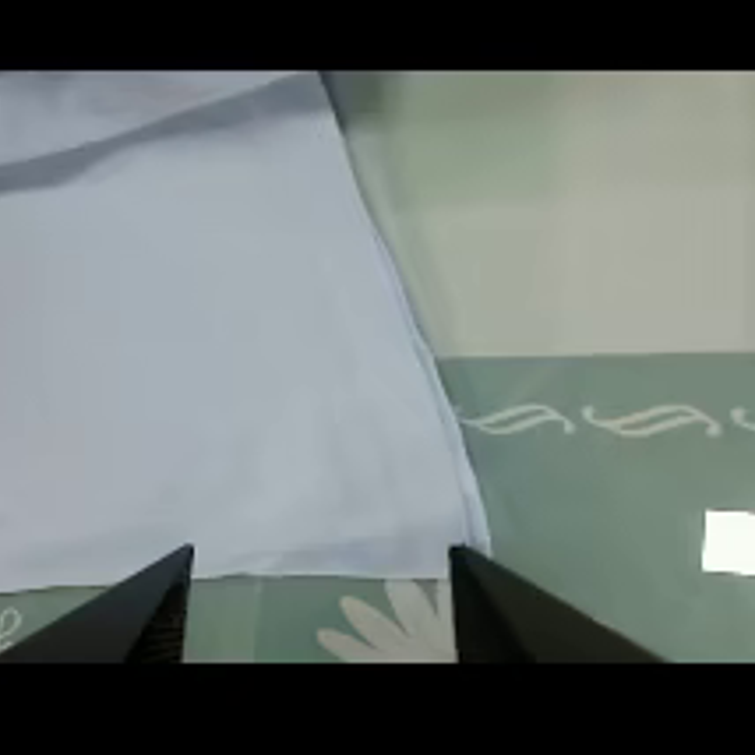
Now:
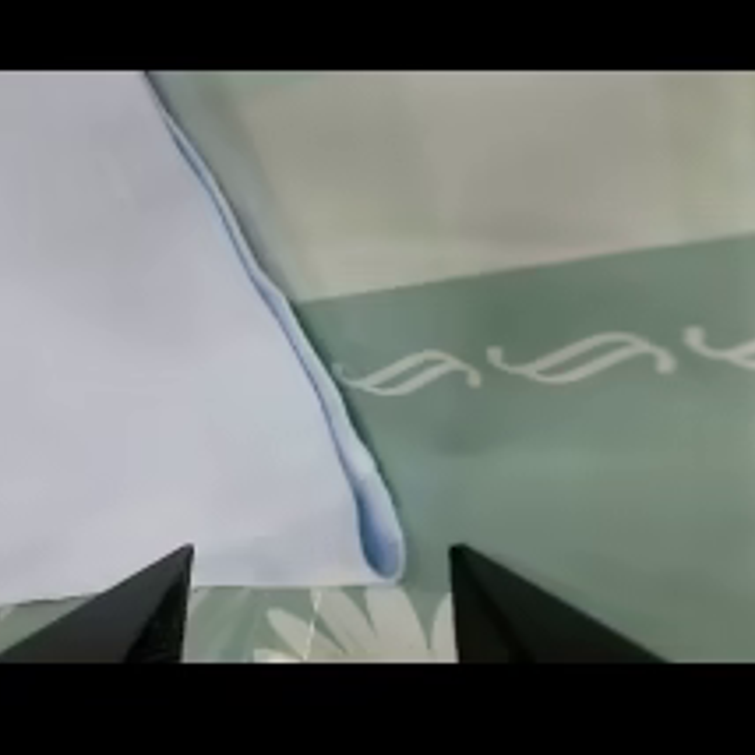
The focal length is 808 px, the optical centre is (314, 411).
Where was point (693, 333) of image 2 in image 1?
[737, 411]
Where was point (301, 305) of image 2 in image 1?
[441, 360]
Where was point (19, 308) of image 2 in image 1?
[174, 334]
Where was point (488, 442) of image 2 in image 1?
[568, 475]
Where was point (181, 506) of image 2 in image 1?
[284, 507]
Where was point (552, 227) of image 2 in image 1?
[651, 329]
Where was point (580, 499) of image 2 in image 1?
[631, 521]
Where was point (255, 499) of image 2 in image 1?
[357, 505]
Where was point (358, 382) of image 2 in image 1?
[472, 421]
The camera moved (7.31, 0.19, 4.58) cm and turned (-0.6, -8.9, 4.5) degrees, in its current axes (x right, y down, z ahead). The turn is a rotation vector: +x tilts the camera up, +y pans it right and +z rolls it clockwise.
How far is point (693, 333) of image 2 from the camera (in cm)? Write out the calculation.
In image 1: (737, 411)
Lens distortion: small
Without the rotation = (737, 411) rotated by (0.6, 8.9, -4.5) degrees = (911, 360)
Shift in x = 911 − 693 = 218 px
Pixels from centre = 911 − 314 = 597 px
Depth = (focal length × move right − pixels from centre × move ahead) ÷ shift = (808 × 7.31 − 597 × 4.58) ÷ 218 = (5906.48 − 2734.26) ÷ 218 = 3172.22 ÷ 218 = 14.6 cm
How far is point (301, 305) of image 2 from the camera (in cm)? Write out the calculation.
In image 1: (441, 360)
Lens distortion: small
Without the rotation = (441, 360) rotated by (0.6, 8.9, -4.5) degrees = (569, 334)
Shift in x = 569 − 301 = 268 px
Pixels from centre = 569 − 314 = 255 px
Depth = (focal length × move right − pixels from centre × move ahead) ÷ shift = (808 × 7.31 − 255 × 4.58) ÷ 268 = (5906.48 − 1167.9) ÷ 268 = 4738.58 ÷ 268 = 17.7 cm
